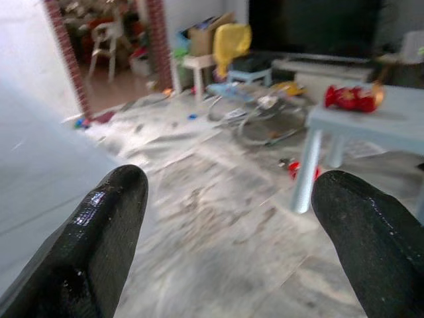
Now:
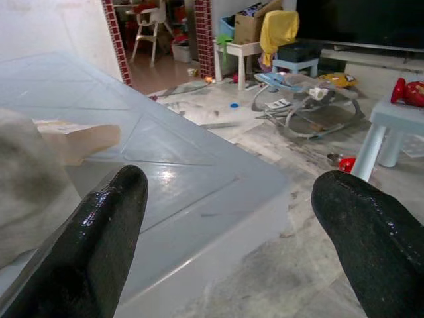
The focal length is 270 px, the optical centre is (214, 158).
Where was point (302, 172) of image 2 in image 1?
[256, 178]
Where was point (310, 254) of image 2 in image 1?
[262, 258]
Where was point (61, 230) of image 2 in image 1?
on the gripper
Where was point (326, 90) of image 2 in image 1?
[276, 98]
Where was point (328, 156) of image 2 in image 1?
[281, 160]
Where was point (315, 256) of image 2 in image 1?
[267, 259]
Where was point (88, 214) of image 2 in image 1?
on the gripper
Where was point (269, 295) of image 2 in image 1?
[221, 303]
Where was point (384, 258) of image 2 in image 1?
on the gripper
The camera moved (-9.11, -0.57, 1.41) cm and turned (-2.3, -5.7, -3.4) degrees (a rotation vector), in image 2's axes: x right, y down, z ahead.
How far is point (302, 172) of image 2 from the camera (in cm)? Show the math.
Match in image 1: (256, 178)
Lens distortion: small
With the camera's turn undone = (256, 178) rotated by (2.3, 5.7, 3.4) degrees = (283, 171)
Disparity in x = 283 − 302 = -19 px
Pixels from centre = 283 − 214 = 69 px
Depth = (focal length × move right − pixels from centre × move ahead) / disparity = (270 × (-9.11) − 69 × 1.41) / (-19) = (-2459.7 − 97.29) / (-19) = -2556.99 / (-19) = 134.6 cm
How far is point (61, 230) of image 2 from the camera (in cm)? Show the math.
Match in image 1: it moves with the camera, so can't triangulate
Depth by eye ≈ 6.4 cm
